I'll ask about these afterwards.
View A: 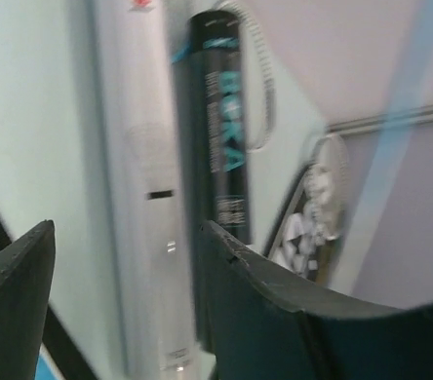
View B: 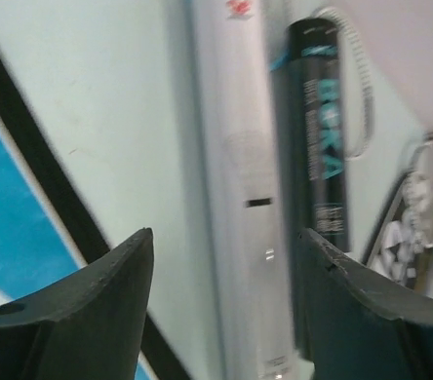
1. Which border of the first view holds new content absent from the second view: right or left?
right
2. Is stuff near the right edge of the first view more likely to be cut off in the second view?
yes
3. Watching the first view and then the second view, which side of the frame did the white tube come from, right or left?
left
